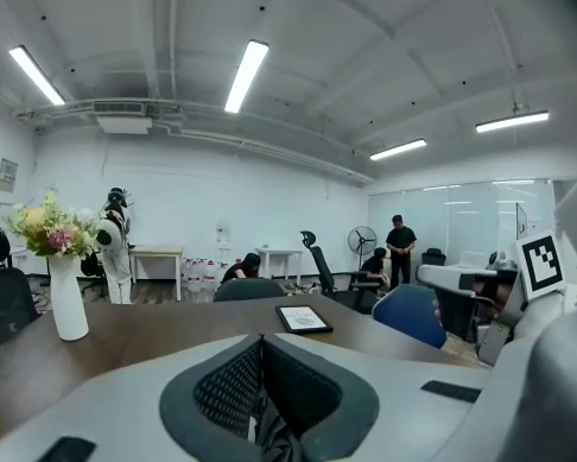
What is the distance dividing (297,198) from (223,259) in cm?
206.5

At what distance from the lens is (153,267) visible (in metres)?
2.626

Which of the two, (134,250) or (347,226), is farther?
(347,226)

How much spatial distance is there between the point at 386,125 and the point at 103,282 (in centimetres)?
613.0

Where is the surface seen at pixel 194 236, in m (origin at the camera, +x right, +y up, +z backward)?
(-1.678, -0.088, -2.937)

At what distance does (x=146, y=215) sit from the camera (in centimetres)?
254.9

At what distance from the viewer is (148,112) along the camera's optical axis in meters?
2.128

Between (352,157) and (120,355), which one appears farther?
(352,157)

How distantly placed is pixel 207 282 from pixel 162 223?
1.316 meters

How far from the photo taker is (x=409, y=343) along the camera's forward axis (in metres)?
0.447

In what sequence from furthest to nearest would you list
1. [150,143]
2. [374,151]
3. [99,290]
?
[374,151], [150,143], [99,290]

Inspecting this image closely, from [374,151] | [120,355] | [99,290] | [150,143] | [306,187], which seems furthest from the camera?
[374,151]

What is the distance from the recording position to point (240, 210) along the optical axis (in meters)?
3.379

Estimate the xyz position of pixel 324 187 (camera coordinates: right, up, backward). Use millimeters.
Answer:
(903, 1087, -4470)

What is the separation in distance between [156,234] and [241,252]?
161.5 cm

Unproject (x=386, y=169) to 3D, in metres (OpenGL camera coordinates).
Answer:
(2.728, 1.717, -4.746)

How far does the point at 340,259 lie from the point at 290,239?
1.603 m

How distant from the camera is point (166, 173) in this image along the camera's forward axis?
2.732 meters

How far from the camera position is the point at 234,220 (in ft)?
10.872

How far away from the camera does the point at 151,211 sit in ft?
8.501

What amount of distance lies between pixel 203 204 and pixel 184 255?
39.30 inches

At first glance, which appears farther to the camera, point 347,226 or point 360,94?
point 347,226

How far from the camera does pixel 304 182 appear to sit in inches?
163.71
